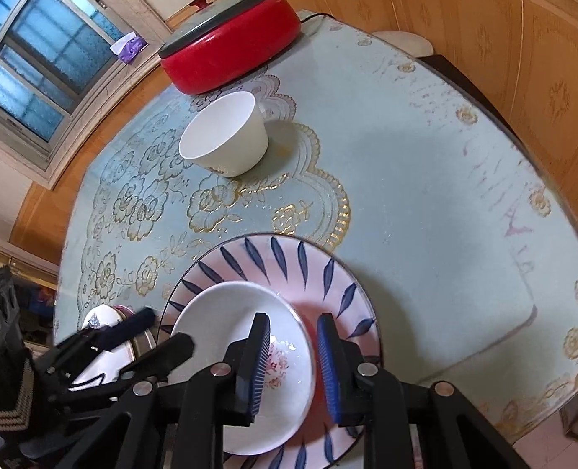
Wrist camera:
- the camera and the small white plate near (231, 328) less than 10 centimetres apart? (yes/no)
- no
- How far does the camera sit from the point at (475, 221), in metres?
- 0.18 metres from the camera.
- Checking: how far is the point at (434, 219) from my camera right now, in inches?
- I'd say 8 inches.
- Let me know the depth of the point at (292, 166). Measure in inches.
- I'd say 11 inches.
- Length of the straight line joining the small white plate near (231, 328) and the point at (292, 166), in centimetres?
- They're about 19 centimetres apart.
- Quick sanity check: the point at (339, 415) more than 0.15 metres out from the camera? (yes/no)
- no
